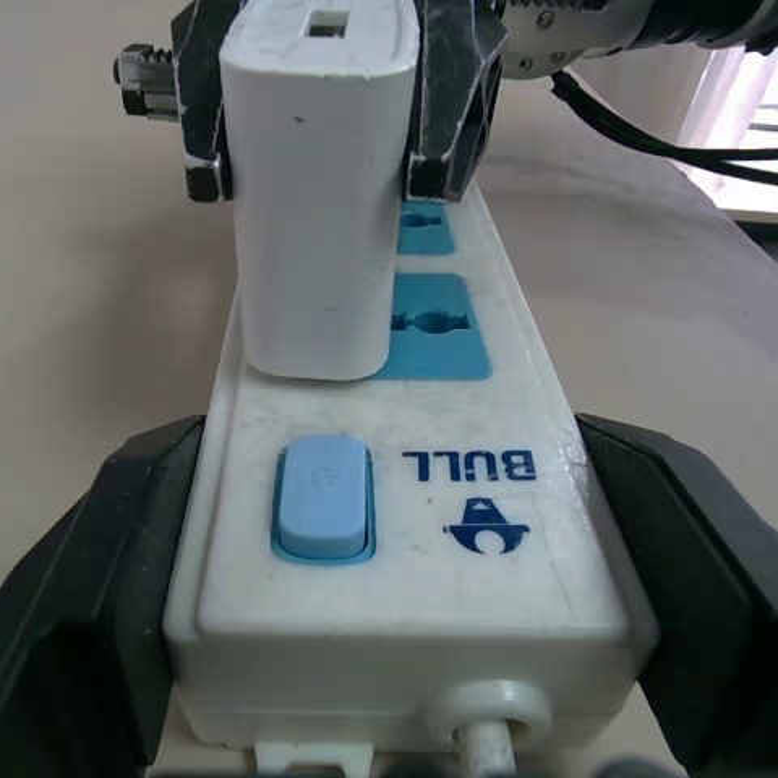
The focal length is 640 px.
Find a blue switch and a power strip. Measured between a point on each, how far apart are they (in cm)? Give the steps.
Blue switch: pixel (326, 490), depth ≈ 8.4 cm
Power strip: pixel (495, 603), depth ≈ 7.4 cm
Gap across the image ≈ 2.3 cm
Depth gap = 8.4 - 7.4 = 1.0 cm
Distance = sqrt(gap across the image^2 + depth gap^2) = sqrt(2.3^2 + 1.0^2) = 2.5 cm
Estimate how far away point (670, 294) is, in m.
0.21
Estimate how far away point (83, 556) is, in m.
0.07
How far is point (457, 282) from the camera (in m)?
0.13
